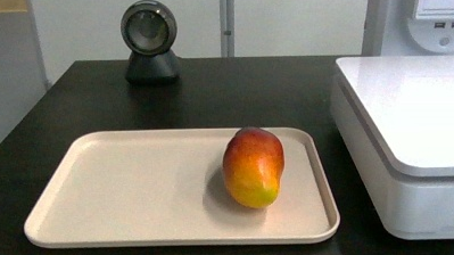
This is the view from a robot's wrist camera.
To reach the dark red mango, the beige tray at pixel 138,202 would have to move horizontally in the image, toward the right.
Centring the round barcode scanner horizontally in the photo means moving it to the right.
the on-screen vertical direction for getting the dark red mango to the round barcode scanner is up
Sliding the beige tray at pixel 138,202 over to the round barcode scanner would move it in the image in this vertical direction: up.
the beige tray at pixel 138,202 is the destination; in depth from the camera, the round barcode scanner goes closer
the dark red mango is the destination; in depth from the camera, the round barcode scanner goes closer
